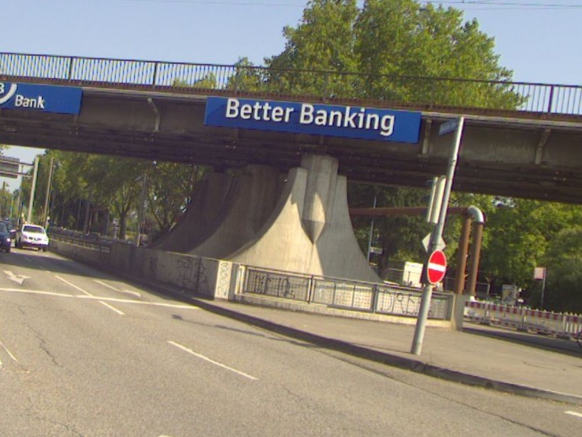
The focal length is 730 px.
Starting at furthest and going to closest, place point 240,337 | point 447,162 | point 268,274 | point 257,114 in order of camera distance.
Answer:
1. point 447,162
2. point 257,114
3. point 268,274
4. point 240,337

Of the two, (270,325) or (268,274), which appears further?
(268,274)

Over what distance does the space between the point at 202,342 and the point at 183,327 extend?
6.28 feet

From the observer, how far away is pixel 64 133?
27.9m

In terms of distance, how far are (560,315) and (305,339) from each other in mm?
22659

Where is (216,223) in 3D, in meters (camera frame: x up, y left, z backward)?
(-0.16, 2.90, -27.97)

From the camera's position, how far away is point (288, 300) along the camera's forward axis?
65.5 ft

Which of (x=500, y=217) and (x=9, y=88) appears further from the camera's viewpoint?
(x=500, y=217)

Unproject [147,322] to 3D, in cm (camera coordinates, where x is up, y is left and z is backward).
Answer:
(-197, 282, -1407)

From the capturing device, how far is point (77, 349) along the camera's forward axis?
30.9 ft

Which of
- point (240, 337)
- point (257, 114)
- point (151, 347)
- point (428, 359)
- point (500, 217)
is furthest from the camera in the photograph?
point (500, 217)

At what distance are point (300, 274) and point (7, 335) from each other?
35.8 ft

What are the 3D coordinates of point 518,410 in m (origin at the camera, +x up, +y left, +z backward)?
(-2.47, -2.97, -10.29)

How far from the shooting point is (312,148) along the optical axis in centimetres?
2450

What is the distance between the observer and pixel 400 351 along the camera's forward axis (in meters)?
13.9

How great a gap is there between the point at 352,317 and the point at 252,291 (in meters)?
2.73

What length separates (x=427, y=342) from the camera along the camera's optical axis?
16577 mm

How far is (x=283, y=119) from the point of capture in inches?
923

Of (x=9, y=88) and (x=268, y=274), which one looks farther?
(x=9, y=88)

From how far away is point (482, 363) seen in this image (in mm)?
13930

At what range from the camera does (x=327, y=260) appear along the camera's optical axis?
24.2 meters

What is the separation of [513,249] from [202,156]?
33693 mm

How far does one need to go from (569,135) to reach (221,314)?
1180cm
